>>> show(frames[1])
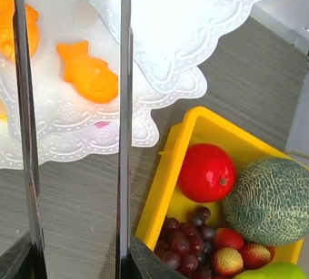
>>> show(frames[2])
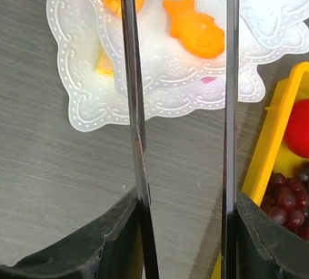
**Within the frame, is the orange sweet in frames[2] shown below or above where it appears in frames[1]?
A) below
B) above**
B

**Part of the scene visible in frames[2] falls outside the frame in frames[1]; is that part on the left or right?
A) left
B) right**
A

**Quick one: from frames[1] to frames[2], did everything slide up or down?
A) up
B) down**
A

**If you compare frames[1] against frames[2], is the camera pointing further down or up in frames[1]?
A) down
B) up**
B

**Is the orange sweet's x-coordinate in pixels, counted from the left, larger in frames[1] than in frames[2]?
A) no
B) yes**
A

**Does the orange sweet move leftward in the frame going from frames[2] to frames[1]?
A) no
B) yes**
B

